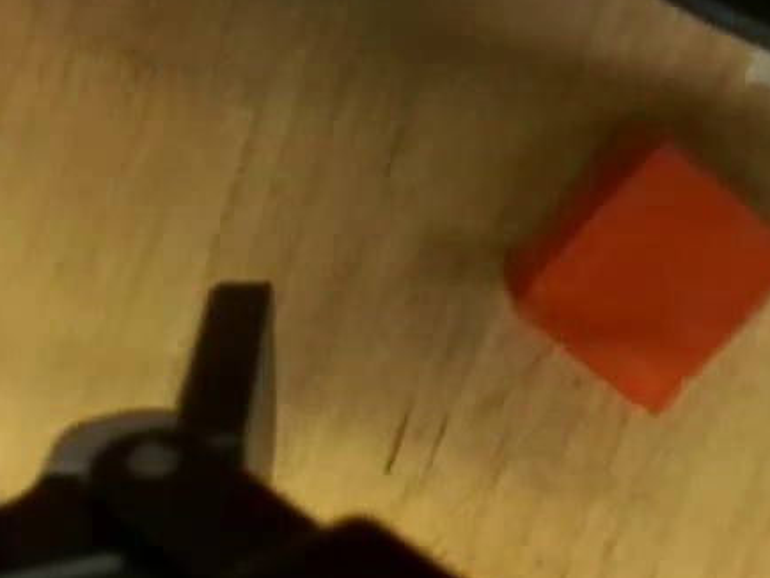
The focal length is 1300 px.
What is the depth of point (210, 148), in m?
0.194
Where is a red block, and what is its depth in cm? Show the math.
Position in the image: (655, 284)
Edges: (569, 355), (723, 181)
Span in the image = sqrt((723 - 569)**2 + (355 - 181)**2) = 232 px
Physical span ~ 3.3 cm
Distance from the camera = focal length * physical span / span in the image = 1300 * 3.3 / 232 = 18.5 cm
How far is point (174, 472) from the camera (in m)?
0.112
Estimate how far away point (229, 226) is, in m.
0.198
